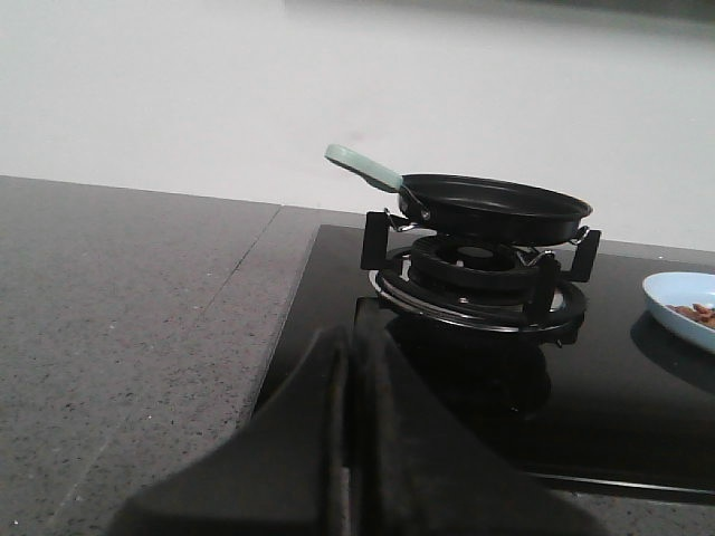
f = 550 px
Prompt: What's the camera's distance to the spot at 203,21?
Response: Approximately 670 mm

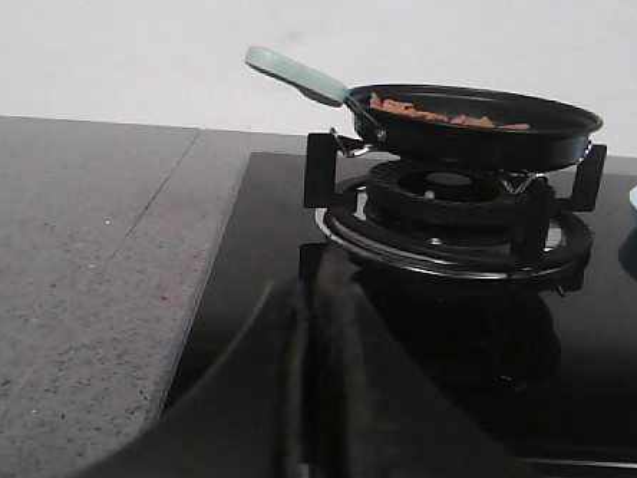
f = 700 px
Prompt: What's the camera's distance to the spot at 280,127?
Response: Approximately 735 mm

